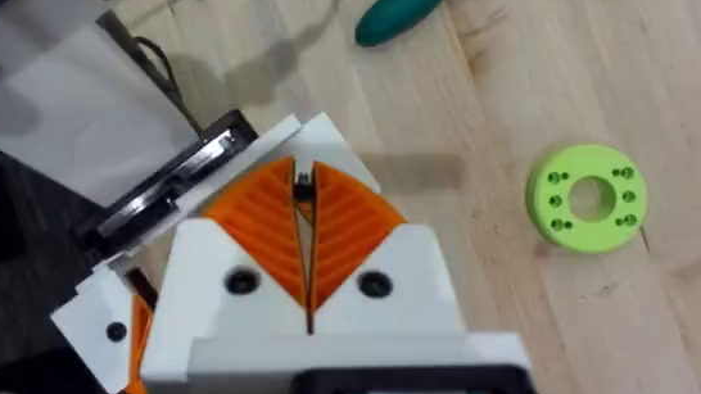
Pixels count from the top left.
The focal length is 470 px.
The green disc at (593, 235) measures 92 mm across.
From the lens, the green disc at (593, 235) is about 384 mm away.
